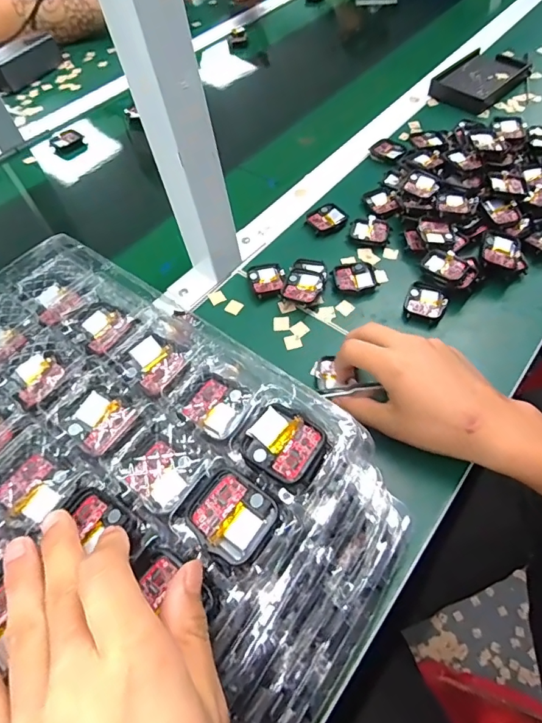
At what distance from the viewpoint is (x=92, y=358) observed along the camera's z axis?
307mm

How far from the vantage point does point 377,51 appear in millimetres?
1551

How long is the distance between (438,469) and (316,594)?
145mm

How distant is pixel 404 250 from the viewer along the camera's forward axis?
19.10 inches

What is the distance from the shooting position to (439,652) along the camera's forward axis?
0.886 m

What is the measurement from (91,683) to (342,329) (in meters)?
0.334

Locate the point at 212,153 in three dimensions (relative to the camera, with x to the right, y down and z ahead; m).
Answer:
(-0.050, -0.182, 0.385)

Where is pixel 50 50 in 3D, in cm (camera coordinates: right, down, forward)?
(-38.1, -54.2, 77.2)

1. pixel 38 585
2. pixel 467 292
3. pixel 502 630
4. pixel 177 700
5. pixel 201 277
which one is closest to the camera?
pixel 177 700

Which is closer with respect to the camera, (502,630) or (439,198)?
(439,198)

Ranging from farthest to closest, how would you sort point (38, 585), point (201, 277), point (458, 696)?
point (458, 696) → point (201, 277) → point (38, 585)

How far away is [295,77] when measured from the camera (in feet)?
4.495

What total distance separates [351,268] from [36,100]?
665 mm

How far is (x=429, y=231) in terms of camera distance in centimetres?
46.6

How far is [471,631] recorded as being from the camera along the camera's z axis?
0.899 metres

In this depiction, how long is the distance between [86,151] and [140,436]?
1.941ft

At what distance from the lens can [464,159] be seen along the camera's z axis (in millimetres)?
499

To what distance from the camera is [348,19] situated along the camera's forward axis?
1474 mm

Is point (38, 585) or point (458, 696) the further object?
point (458, 696)

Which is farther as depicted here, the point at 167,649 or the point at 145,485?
the point at 145,485

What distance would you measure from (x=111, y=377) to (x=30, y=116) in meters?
0.655

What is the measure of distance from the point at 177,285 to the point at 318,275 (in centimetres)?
15.2

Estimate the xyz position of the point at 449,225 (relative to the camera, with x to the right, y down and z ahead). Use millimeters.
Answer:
(194, -149, 469)
